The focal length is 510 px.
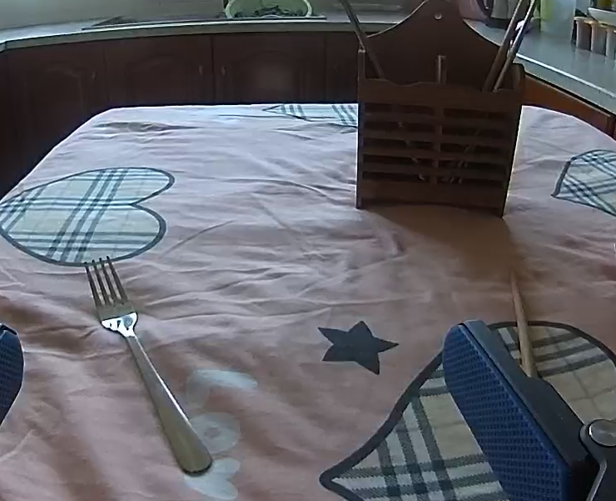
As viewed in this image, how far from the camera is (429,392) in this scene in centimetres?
30.5

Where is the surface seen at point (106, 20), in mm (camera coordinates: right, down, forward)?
(-835, -960, 1889)

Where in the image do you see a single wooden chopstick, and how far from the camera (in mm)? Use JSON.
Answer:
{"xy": [523, 333], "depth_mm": 346}

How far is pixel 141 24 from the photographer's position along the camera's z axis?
162.7 cm

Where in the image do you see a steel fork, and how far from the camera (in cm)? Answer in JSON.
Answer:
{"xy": [146, 363], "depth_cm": 31.2}

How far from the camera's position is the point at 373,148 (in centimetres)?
49.7

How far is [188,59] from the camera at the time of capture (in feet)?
5.419

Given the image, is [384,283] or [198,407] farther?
[384,283]

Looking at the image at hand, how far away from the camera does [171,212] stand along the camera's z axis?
1.603ft

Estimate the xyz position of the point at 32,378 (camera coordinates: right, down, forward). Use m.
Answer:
(-0.170, 0.086, 0.286)

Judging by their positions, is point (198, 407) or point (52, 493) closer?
point (52, 493)

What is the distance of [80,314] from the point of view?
345mm

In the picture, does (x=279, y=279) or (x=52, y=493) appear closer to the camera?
(x=52, y=493)

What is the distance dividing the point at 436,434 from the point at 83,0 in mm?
2425

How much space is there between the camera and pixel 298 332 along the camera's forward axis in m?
0.348

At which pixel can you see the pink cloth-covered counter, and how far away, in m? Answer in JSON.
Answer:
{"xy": [284, 267], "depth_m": 0.419}

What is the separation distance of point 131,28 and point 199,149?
1208 mm

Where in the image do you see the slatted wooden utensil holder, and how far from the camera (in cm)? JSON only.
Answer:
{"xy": [434, 129], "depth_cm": 48.1}

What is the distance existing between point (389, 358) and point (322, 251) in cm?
13.7

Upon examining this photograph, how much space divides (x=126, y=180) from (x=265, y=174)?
16.0 centimetres

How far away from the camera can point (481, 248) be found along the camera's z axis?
454mm
